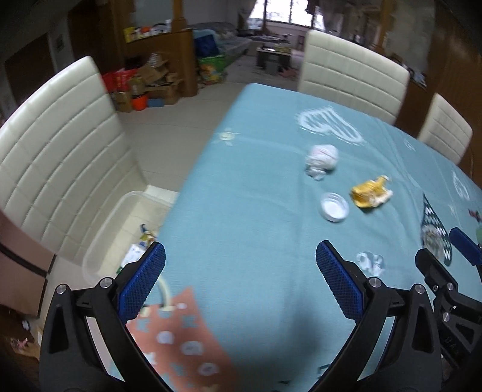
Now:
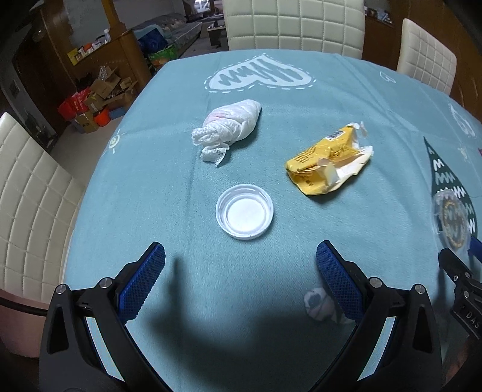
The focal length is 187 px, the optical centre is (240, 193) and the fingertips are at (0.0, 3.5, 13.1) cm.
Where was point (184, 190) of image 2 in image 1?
[296, 188]
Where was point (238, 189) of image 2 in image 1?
[329, 195]
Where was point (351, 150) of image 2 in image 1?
[382, 190]
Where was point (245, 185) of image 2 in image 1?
[334, 194]
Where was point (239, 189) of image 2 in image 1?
[330, 195]
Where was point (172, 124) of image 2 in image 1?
[276, 141]
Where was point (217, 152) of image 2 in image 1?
[319, 172]
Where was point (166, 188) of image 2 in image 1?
[283, 184]
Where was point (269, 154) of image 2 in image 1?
[341, 181]
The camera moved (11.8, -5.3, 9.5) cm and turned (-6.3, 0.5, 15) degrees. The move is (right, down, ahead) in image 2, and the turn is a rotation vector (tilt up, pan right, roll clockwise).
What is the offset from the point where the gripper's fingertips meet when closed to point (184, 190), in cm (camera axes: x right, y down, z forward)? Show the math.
Match in image 1: (296, 188)
Lens distortion: small
With the camera's turn undone = (296, 188) rotated by (6.3, -0.5, -15) degrees = (289, 153)
Parallax in x = 289 - 184 = 105 px
Pixels from centre = 289 - 240 = 49 px
Depth = (focal length * move right - pixels from centre * move ahead) / parallax = (187 * 11.8 - 49 * 9.5) / 105 = (2206.6 - 465.5) / 105 = 1741.1 / 105 = 16.6 cm
Right of the camera: about -5.2 cm
Down from the camera: about -0.3 cm
Offset = (right, down, depth) - fingertips = (-5.2, -0.3, 16.6) - (0.0, 3.5, 13.1) = (-5.2, -3.8, 3.5) cm
Would closing now pinch that exact spot? no
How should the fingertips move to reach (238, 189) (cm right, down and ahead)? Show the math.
Match in image 1: (329, 195)
Lens distortion: too large to triangulate
Depth by eye: about 14.4 cm
Right of the camera = (x - centre x) * depth / focal length = (238 - 240) * 14.4 / 187 = -0.2 cm
Down from the camera = (y - centre y) * depth / focal length = (189 - 193) * 14.4 / 187 = -0.3 cm
Offset = (right, down, depth) - fingertips = (-0.2, -0.3, 14.4) - (0.0, 3.5, 13.1) = (-0.2, -3.8, 1.3) cm
Would closing now pinch that exact spot? no
